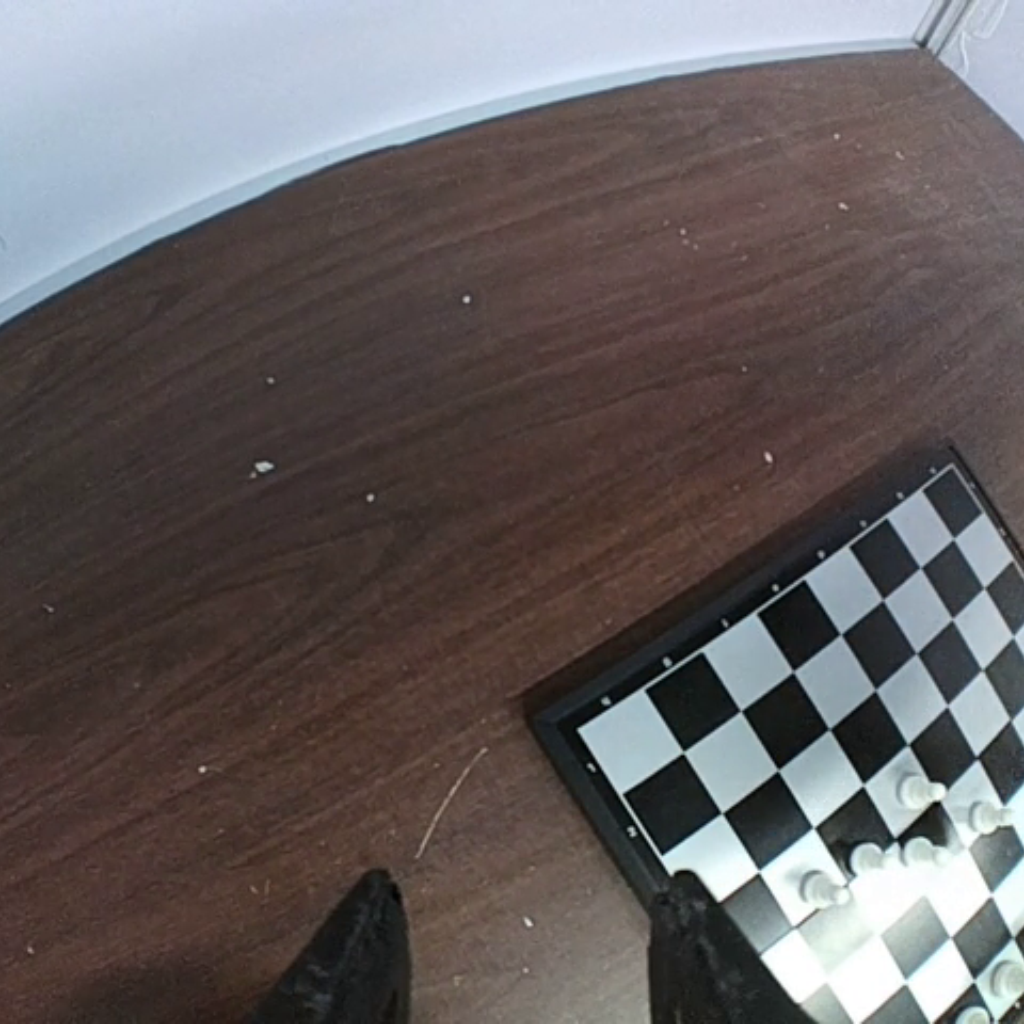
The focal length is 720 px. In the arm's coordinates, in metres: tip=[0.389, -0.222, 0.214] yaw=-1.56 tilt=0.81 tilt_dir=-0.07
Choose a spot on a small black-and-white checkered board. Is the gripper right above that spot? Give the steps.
Small black-and-white checkered board: pixel (743, 752)
Going straight down, the gripper lands at: (485, 843)
Error right in the picture ≈ 0.108 m
Error up in the picture ≈ 0.037 m
Picture right, in the arm's axes = (cos(yaw), sin(yaw)) = (cos(-1.56), sin(-1.56)) = (0.011, -1.000)
Picture up, in the arm's axes = (-sin(yaw), cos(yaw)) = (1.000, 0.011)
Move = error right * picture right + error up * picture up = 0.108 * (0.011, -1.000) + 0.037 * (1.000, 0.011) = (0.038, -0.108) m
Goal = tip + move = (0.389, -0.222) + (0.038, -0.108) = (0.427, -0.330) m
Distance to move = sqrt(0.038^2 + (-0.108)^2) = 0.114 m
Lined up (within 0.02 m)? 0.114 >= 0.02, so no
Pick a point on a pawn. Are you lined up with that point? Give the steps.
Pawn: pixel (918, 790)
Going straight down, the gripper lands at: (485, 843)
Error right in the picture ≈ 0.196 m
Error up in the picture ≈ 0.013 m
Picture right, in the arm's axes = (cos(yaw), sin(yaw)) = (cos(-1.56), sin(-1.56)) = (0.011, -1.000)
Picture up, in the arm's axes = (-sin(yaw), cos(yaw)) = (1.000, 0.011)
Move = error right * picture right + error up * picture up = 0.196 * (0.011, -1.000) + 0.013 * (1.000, 0.011) = (0.015, -0.196) m
Goal = tip + move = (0.389, -0.222) + (0.015, -0.196) = (0.404, -0.418) m
Distance to move = sqrt(0.015^2 + (-0.196)^2) = 0.197 m
Lined up (within 0.02 m)? 0.197 >= 0.02, so no
